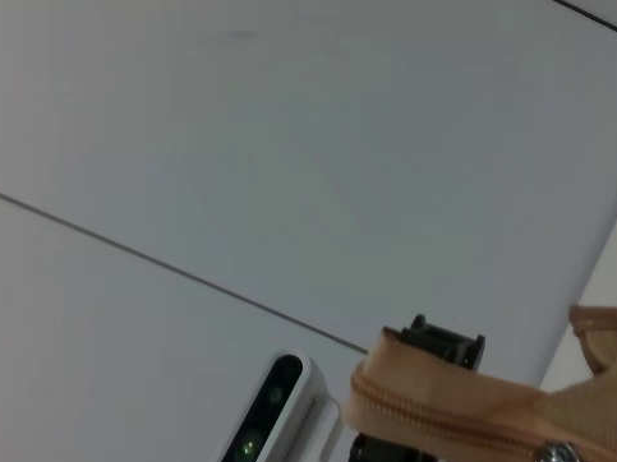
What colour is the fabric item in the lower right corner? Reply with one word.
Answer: Tan
Is distance camera to the zipper seen at <463, 425> smaller than 27 centimetres? Return a boolean.
Answer: true
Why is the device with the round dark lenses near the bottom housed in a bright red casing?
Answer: Its casing is actually white, not red.
How far off is pixel <83, 386> from whoever took this picture (centimetres)?
Answer: Close to 77.2 centimetres.
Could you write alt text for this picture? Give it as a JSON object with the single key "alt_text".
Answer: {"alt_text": "Tilted view of a pale grey surface crossed by thin dark lines, with a tan zippered fabric item, black gripper-like parts and a white device with dark lenses near the bottom."}
